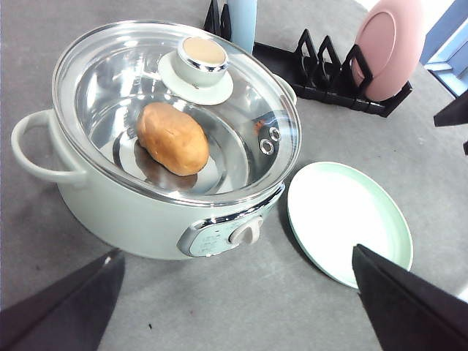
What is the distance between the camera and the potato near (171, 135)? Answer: approx. 35.4 centimetres
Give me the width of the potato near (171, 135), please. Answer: approx. 8.9 centimetres
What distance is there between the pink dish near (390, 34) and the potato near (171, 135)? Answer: approx. 46.8 centimetres
